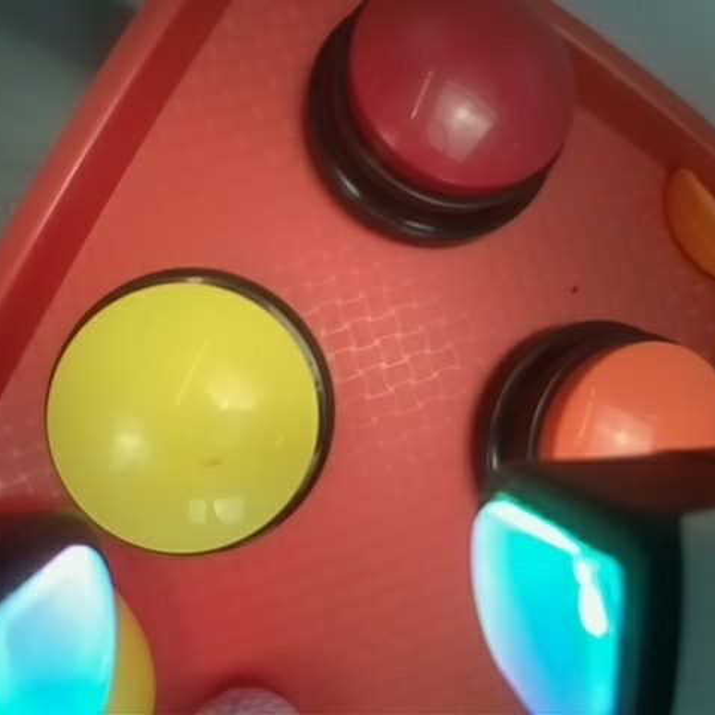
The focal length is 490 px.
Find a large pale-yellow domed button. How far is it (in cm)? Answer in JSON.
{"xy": [189, 417], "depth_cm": 12.4}
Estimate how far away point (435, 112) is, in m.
0.135
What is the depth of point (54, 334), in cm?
15.7
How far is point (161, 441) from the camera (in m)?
0.123
